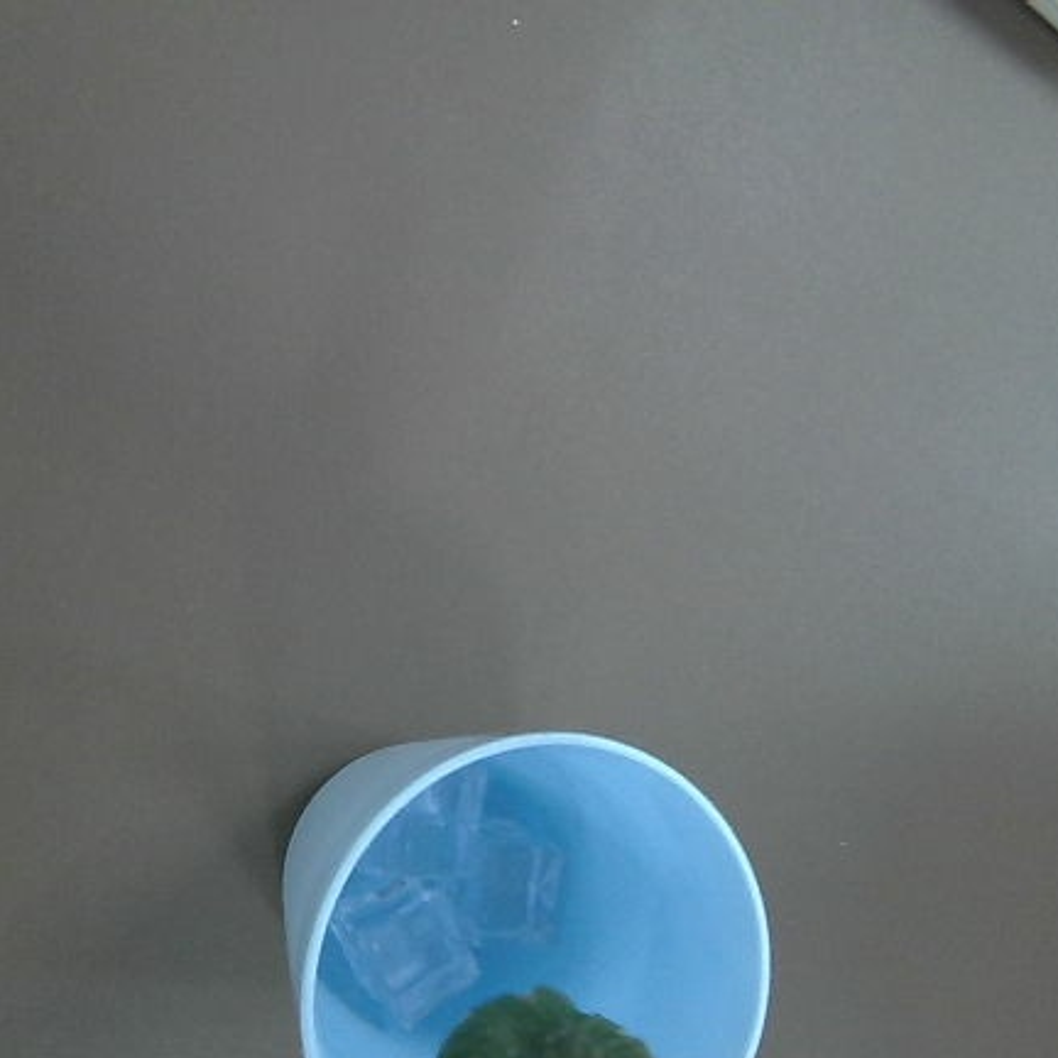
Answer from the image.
Tell me how wide the ice at <400, 931> is. Tell me briefly.

24 millimeters, roughly.

how far away is the ice at <400, 931> from the camera in this shot
Answer in a sentence.

The camera is 240 millimeters from the ice at <400, 931>.

